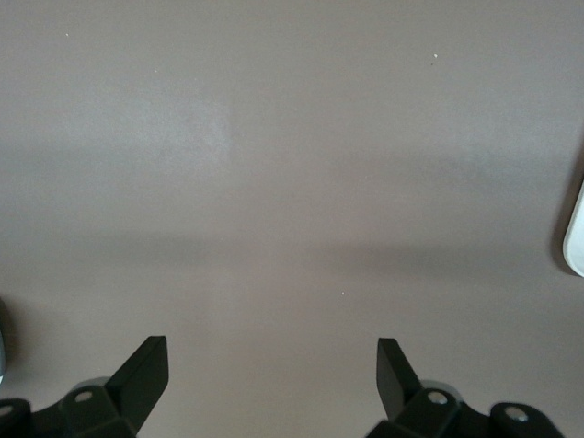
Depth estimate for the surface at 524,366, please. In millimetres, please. 373 mm
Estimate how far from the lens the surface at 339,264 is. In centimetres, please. 36.3 cm
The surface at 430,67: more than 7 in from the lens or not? yes
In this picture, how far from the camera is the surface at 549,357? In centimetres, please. 36.9 cm
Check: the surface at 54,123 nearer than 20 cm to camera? no
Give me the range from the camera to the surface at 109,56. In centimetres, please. 33.8 cm
